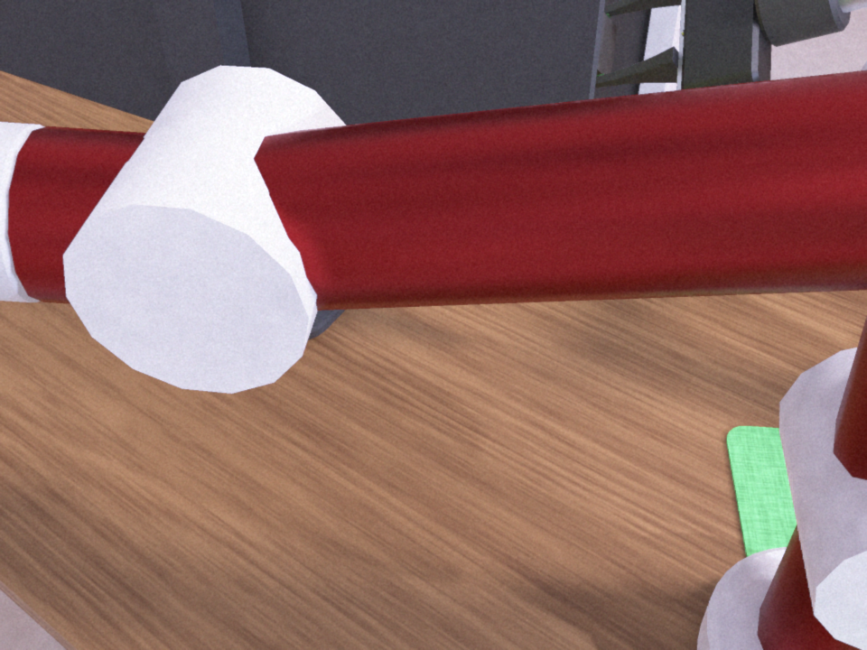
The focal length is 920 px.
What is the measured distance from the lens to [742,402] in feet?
2.062

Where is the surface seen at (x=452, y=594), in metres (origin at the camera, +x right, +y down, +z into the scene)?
(0.011, 0.154, 0.523)

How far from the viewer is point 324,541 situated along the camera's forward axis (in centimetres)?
55.0

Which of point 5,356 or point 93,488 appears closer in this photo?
point 93,488

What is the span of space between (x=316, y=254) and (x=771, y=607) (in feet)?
0.947

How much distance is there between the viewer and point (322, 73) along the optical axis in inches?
23.90

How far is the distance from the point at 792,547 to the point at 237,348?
268mm

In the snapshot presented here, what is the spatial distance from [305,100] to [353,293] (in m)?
0.088

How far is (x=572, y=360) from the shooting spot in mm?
660

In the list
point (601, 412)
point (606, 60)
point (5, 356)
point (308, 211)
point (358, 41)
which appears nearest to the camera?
point (308, 211)

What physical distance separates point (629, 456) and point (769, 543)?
0.099 meters

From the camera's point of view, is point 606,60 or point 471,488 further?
point 606,60

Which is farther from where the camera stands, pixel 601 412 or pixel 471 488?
pixel 601 412

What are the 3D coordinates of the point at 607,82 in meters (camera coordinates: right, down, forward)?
(0.137, -0.190, 0.719)

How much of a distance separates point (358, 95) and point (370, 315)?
17.3 centimetres

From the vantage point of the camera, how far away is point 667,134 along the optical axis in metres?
0.277

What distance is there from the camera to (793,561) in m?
0.414

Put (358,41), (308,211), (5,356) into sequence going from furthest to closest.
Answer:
(5,356), (358,41), (308,211)

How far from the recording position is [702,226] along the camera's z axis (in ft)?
0.897

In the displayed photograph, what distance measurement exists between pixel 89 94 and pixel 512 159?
22.47 inches

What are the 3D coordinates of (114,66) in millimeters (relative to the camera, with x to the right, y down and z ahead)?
(-249, -202, 713)

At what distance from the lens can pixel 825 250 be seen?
267 mm

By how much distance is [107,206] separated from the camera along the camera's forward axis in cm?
30.4
